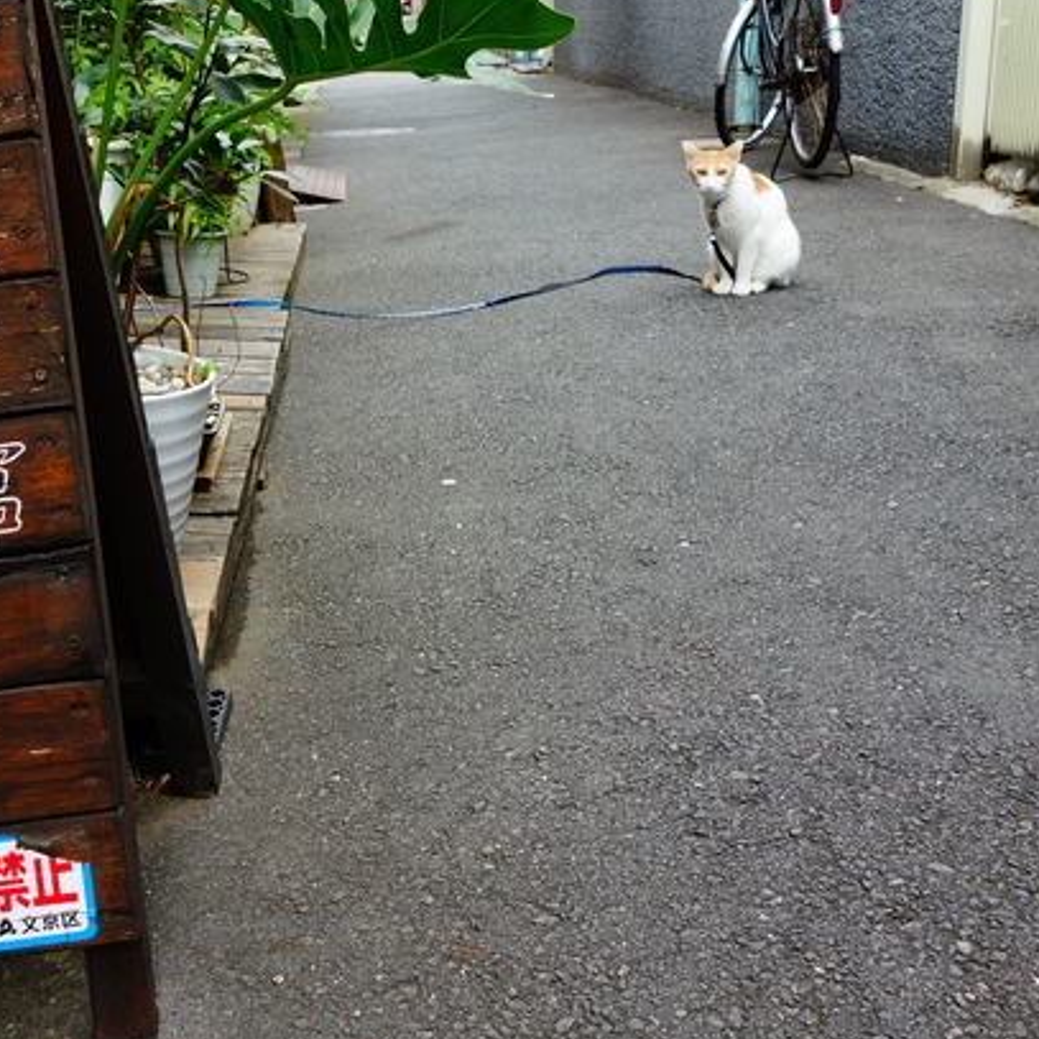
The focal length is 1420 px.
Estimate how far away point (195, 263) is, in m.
5.30
